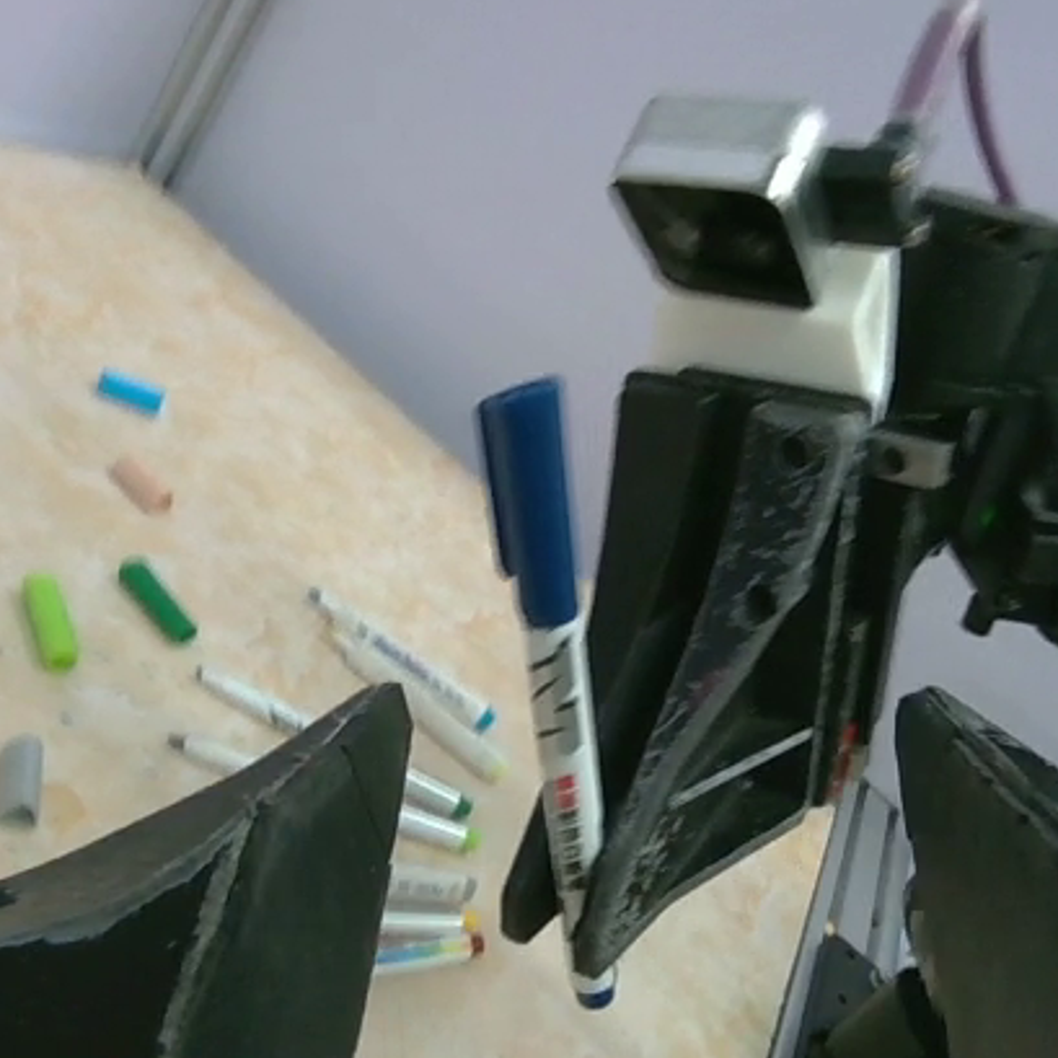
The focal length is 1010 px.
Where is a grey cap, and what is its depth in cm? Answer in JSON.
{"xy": [19, 772], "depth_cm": 32.2}
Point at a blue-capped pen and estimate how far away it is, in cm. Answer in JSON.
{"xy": [523, 448], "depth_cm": 15.6}
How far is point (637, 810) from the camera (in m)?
0.203
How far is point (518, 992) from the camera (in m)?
0.403
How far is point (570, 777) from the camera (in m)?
0.186
